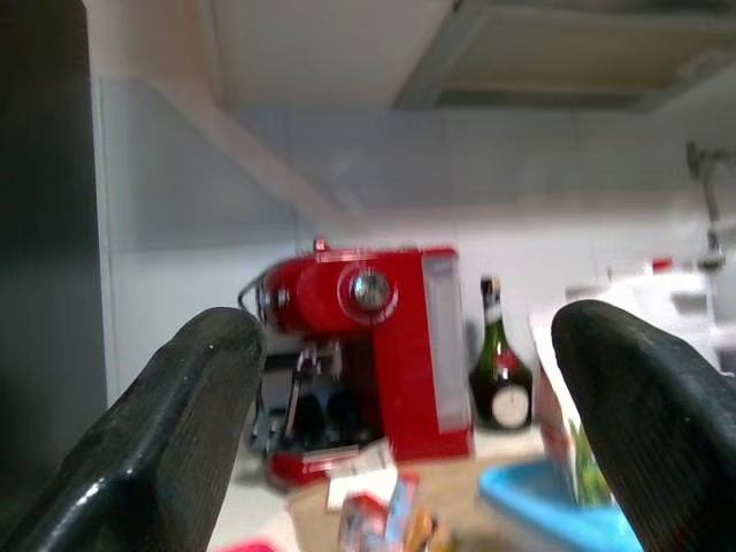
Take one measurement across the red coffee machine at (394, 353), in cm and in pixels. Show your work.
Physical size ~ 21.0 cm
Edges: (298, 362), (463, 348)
Size in pixels = sqrt((463 - 298)**2 + (362 - 348)**2) = 166 px
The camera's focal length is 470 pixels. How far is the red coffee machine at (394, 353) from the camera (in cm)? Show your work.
Depth = focal length * physical size / size in pixels = 470 * 21.0 / 166 = 59.5 cm
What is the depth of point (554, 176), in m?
0.915
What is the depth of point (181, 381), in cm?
6.7
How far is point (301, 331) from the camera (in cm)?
57.4
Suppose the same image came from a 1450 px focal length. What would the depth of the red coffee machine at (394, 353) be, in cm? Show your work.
Depth = focal length * physical size / size in pixels = 1450 * 21.0 / 166 = 183.4 cm
